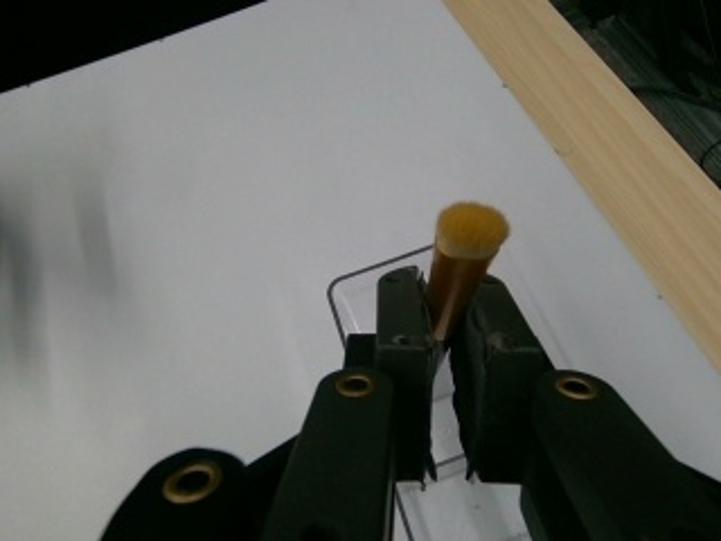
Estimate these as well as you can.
Of the spot at <431, 512> and the spot at <474, 167>, is the latter farther from the camera? (yes/no)
yes
Looking at this photo, what's the depth of the spot at <573, 152> in cm?
about 37.5 cm
Which is further into the scene, the spot at <246, 327> or the spot at <3, 167>?
the spot at <3, 167>
Figure out whether the spot at <568, 240> or the spot at <43, 201> is nearer the camera.
the spot at <568, 240>
Distance, the spot at <568, 240> to the spot at <43, 201> in cm?
about 39.6 cm
How far from the spot at <573, 152> is the spot at <474, 167> in cm?
about 8.9 cm
Please determine how far apart the spot at <246, 327> and the spot at <431, 512> are. Measure in cm.
about 15.8 cm
